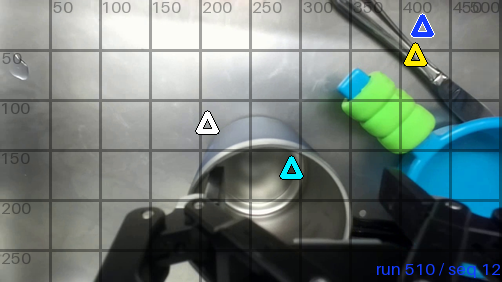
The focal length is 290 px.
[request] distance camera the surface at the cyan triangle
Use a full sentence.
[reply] The surface at the cyan triangle sits 235 millimeters from the camera.
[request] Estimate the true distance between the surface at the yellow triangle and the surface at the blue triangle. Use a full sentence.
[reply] The straight-line distance between the surface at the yellow triangle and the surface at the blue triangle is 21 millimeters.
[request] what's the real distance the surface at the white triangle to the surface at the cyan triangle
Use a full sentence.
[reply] The distance separating the surface at the white triangle and the surface at the cyan triangle is roughly 78 millimeters.
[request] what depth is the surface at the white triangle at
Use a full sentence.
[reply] In camera coordinates, the surface at the white triangle has a depth of 234 millimeters.
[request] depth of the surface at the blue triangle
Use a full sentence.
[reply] Relative to the camera, the surface at the blue triangle sits at a depth of 214 millimeters.
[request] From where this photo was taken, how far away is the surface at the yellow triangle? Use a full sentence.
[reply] Relative to the camera, the surface at the yellow triangle sits at a depth of 216 millimeters.
